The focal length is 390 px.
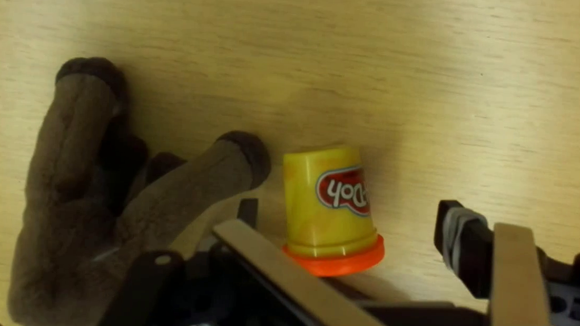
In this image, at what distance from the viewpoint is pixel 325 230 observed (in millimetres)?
183

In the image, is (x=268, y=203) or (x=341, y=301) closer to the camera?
(x=341, y=301)

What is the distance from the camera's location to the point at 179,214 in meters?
0.169

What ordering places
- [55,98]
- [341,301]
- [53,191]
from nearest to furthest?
[341,301]
[53,191]
[55,98]

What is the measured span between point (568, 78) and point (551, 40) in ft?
0.067

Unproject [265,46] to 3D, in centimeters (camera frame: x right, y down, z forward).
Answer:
(-1.3, -6.1, 20.1)

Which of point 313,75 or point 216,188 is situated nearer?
point 216,188

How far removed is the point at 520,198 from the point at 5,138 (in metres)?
0.296

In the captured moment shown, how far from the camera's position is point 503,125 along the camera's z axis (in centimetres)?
20.2

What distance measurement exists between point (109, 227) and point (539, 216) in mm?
215

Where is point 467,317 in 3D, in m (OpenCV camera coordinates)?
(0.041, 0.036, 0.092)

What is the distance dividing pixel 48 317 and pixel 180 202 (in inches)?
2.53

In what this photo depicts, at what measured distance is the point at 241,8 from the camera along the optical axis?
0.646 feet

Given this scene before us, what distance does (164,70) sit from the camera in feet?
0.683

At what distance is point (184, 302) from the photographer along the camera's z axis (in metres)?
0.108

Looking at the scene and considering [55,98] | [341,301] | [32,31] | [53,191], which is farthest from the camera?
[32,31]

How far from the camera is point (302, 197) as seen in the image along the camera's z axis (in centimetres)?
18.7

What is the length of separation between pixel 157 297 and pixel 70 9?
183 millimetres

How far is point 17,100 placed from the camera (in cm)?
21.9

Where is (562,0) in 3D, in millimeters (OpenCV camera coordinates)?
(127, -76, 185)

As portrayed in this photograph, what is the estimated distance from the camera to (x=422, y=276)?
0.745 ft

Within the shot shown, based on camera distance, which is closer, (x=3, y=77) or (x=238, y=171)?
(x=238, y=171)

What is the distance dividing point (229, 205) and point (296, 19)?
0.359 feet
